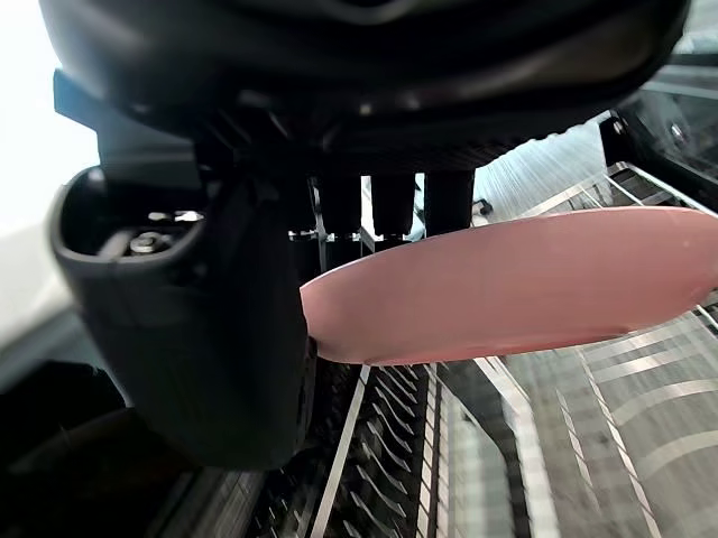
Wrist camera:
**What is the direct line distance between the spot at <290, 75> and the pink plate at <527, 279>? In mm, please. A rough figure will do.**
Roughly 75 millimetres.

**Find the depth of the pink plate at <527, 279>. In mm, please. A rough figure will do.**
Roughly 90 millimetres.

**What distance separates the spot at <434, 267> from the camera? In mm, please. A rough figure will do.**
Roughly 88 millimetres.

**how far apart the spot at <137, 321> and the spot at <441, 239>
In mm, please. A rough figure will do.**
Roughly 67 millimetres.

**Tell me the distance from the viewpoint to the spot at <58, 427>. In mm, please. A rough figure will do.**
Roughly 145 millimetres.

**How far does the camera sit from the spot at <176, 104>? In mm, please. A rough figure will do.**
Roughly 46 millimetres.

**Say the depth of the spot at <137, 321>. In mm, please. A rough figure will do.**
Roughly 46 millimetres.

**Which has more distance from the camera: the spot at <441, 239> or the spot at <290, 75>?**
The spot at <441, 239>.

